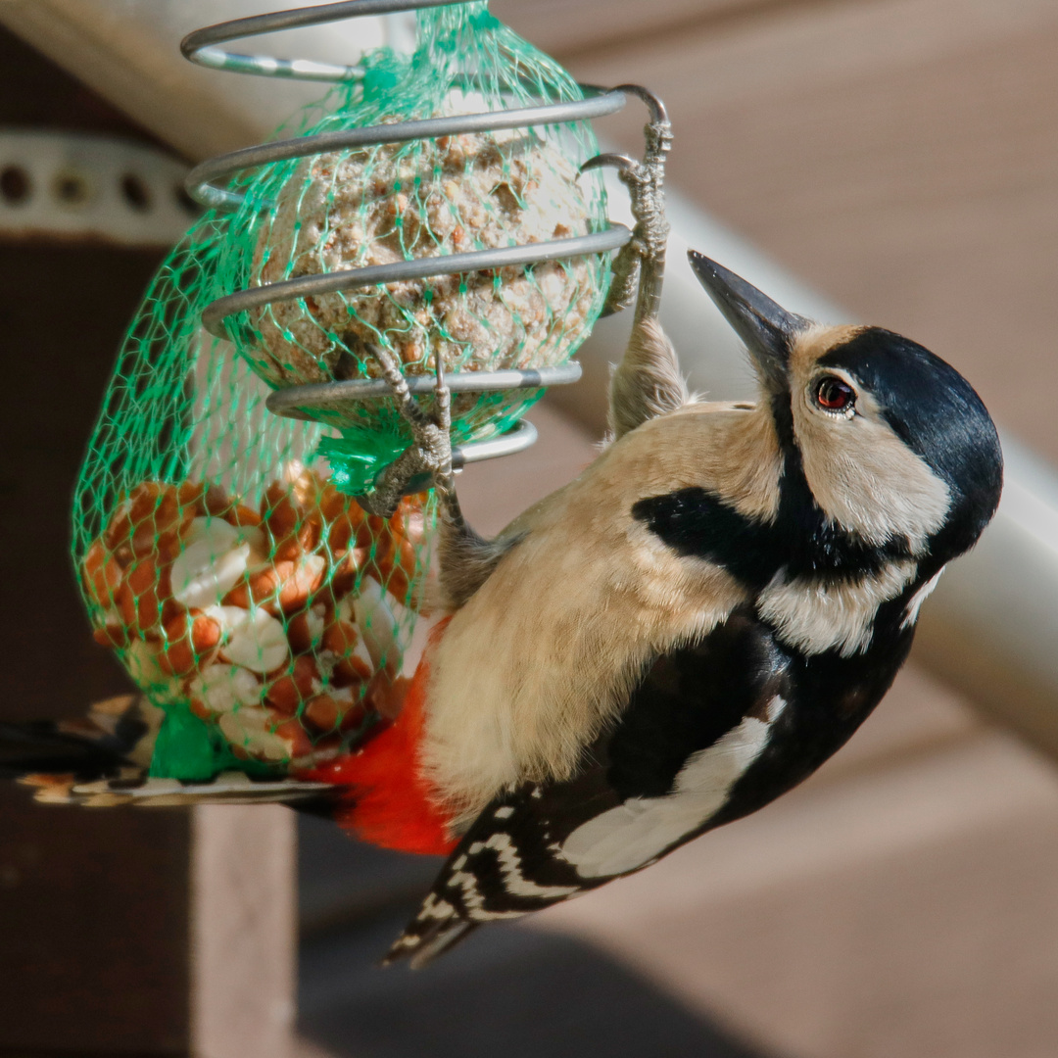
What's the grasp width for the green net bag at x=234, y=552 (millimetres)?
roughly 65 mm
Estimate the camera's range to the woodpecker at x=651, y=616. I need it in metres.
roughly 0.342 m
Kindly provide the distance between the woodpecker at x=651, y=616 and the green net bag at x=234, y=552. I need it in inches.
roughly 3.1 in
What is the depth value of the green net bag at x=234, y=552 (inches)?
roughly 13.0 in
